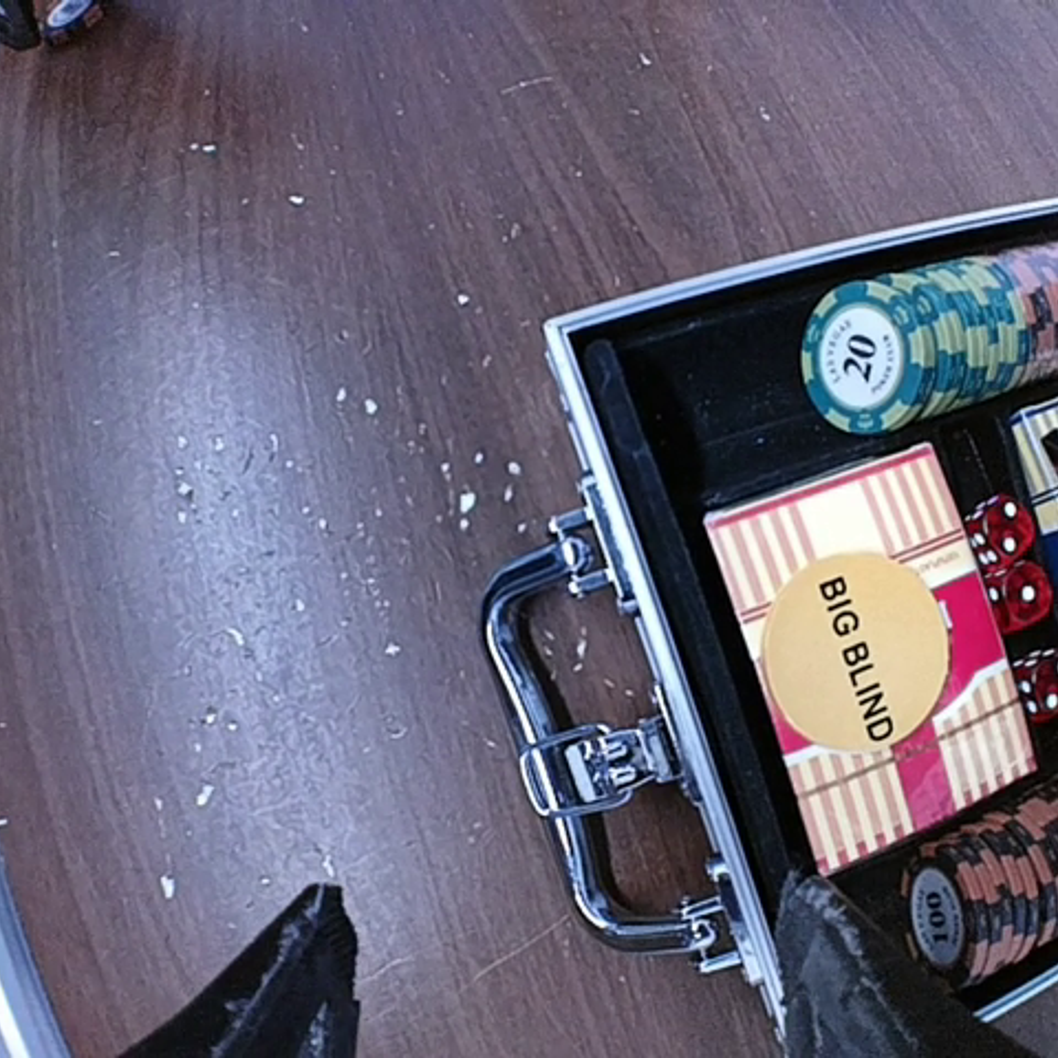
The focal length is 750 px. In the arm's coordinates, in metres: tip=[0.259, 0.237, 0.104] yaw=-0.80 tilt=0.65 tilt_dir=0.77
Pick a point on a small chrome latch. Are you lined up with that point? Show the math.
Small chrome latch: pixel (587, 770)
Spot straight below the gripper: (570, 825)
Gap right in the image ≈ 0.003 m
Gap up in the image ≈ 0.015 m
Image right, in the arm's axes = (cos(yaw), sin(yaw)) = (cos(-0.80), sin(-0.80)) = (0.697, -0.717)
Image up, in the arm's axes = (-sin(yaw), cos(yaw)) = (0.717, 0.697)
Move = gap right × image right + gap up × image up = 0.003 × (0.697, -0.717) + 0.015 × (0.717, 0.697) = (0.013, 0.008) m
Goal = tip + move = (0.259, 0.237) + (0.013, 0.008) = (0.272, 0.245) m
Distance to move = √(0.013² + 0.008²) = 0.015 m
Lined up (within 0.02 m)? 0.015 < 0.02, so yes
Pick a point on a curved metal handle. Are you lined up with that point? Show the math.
Curved metal handle: pixel (549, 567)
Spot straight below the gripper: (570, 825)
Gap right in the image ≈ -0.004 m
Gap up in the image ≈ 0.063 m
Image right, in the arm's axes = (cos(yaw), sin(yaw)) = (cos(-0.80), sin(-0.80)) = (0.697, -0.717)
Image up, in the arm's axes = (-sin(yaw), cos(yaw)) = (0.717, 0.697)
Move = gap right × image right + gap up × image up = -0.004 × (0.697, -0.717) + 0.063 × (0.717, 0.697) = (0.042, 0.047) m
Goal = tip + move = (0.259, 0.237) + (0.042, 0.047) = (0.301, 0.284) m
Distance to move = √(0.042² + 0.047²) = 0.063 m
Lined up (within 0.02 m)? 0.063 ≥ 0.02, so no
